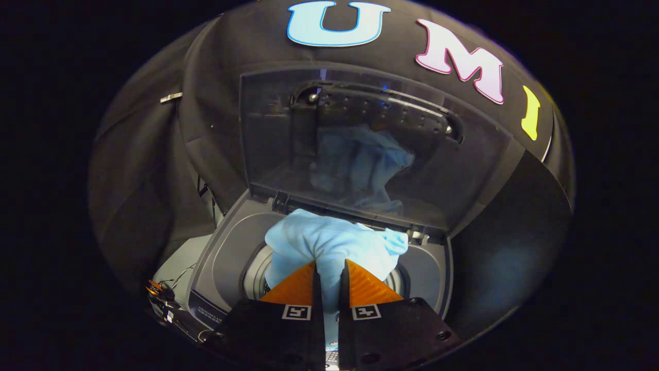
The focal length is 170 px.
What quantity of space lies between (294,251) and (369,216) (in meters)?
0.14

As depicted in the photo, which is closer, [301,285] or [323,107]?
[301,285]

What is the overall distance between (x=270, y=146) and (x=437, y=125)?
0.677ft

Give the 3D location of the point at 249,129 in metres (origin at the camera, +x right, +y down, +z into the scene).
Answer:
(-0.115, -0.099, 0.193)

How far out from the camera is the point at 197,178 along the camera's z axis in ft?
2.23

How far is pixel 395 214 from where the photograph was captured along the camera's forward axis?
23.9cm

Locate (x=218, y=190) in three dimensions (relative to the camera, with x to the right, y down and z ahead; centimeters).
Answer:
(-63.2, -1.0, 76.8)

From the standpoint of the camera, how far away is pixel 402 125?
0.500 ft

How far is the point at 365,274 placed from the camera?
0.11 m

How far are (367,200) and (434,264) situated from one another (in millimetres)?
166

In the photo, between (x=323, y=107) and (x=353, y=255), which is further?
(x=323, y=107)

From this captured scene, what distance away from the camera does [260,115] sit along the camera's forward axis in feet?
0.58

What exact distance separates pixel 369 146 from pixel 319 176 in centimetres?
8.1

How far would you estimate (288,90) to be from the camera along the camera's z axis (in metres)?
0.15

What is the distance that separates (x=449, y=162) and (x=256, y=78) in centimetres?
26.6

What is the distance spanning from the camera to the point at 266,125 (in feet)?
0.60

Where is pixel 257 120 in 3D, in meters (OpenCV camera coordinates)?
(-0.099, -0.106, 0.182)

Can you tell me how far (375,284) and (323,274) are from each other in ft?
0.13

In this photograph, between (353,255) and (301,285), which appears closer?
(301,285)

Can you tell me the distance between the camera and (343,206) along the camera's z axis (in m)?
0.25

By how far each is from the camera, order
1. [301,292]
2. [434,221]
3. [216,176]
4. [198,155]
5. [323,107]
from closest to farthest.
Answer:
[301,292]
[323,107]
[434,221]
[198,155]
[216,176]

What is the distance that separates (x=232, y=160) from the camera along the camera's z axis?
67.5 cm

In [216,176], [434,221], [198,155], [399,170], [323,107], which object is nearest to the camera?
[323,107]
